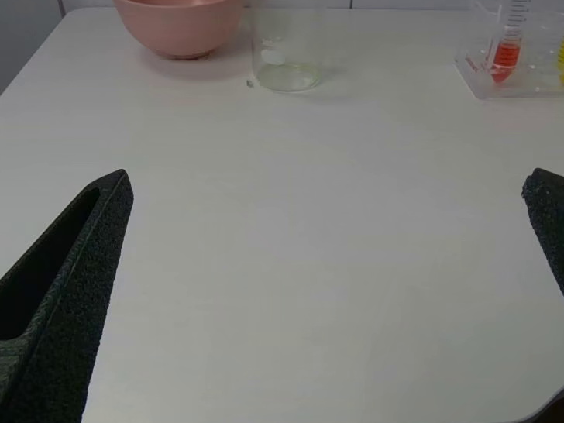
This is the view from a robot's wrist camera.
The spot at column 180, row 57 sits 0.56m from the camera.
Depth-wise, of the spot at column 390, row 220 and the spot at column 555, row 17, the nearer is the spot at column 390, row 220.
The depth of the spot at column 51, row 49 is 0.59m.
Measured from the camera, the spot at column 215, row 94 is 0.51m away.
